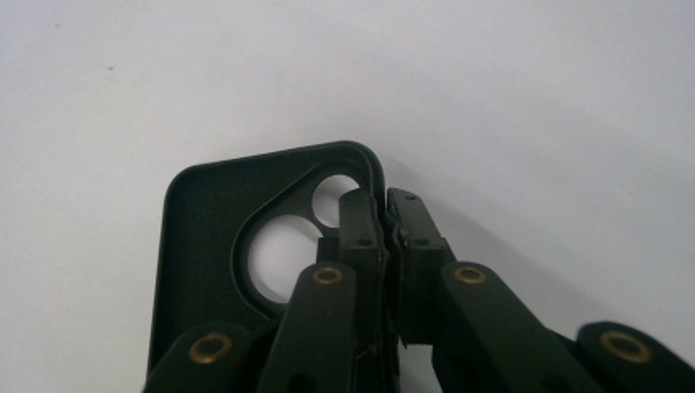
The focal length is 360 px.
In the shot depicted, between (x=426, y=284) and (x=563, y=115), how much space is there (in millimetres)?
103

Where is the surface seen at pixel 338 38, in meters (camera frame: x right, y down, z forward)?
(-0.004, -0.067, 0.152)

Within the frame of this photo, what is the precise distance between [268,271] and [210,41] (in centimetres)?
10.4

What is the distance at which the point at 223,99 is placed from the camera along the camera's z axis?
146mm

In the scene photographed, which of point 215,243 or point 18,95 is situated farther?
point 18,95

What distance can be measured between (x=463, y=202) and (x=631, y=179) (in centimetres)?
6.2

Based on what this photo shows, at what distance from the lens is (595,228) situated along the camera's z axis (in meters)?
0.124

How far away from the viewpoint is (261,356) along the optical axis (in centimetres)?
5.7

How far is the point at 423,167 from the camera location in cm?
13.3

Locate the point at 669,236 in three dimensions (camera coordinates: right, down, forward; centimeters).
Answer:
(11.1, 1.4, 12.2)

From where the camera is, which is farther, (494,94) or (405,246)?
(494,94)

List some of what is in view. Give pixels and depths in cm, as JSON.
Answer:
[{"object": "phone case", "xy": [204, 238], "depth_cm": 10.4}]

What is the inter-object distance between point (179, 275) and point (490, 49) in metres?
0.143

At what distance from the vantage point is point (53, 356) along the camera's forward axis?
12.1 cm

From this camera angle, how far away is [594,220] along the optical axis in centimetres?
12.5

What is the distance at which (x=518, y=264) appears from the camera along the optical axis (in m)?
0.122

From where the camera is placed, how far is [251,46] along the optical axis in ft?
0.502

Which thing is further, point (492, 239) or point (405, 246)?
point (492, 239)
